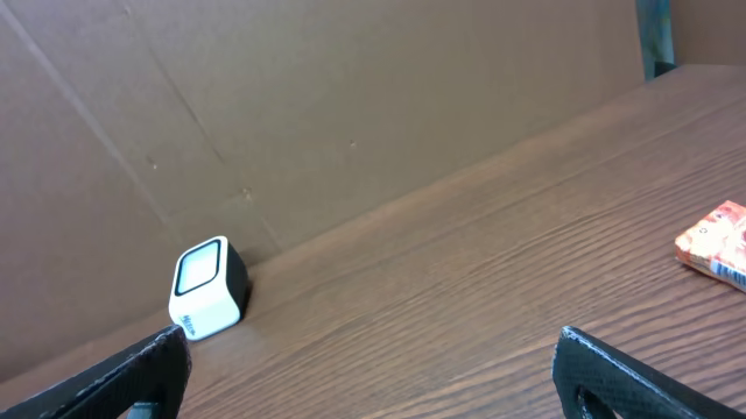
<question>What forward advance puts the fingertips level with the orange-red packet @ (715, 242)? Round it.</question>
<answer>Roughly 16 centimetres ahead of the tips.</answer>
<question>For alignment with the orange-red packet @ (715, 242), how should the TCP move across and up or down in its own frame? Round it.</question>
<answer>Shift 24 centimetres right and 6 centimetres down.</answer>
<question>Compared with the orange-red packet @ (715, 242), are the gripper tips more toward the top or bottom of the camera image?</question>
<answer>The gripper tips are closer to the bottom edge than the orange-red packet @ (715, 242).</answer>
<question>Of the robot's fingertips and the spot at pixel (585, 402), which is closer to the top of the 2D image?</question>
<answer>The robot's fingertips are closer to the top edge than the spot at pixel (585, 402).</answer>
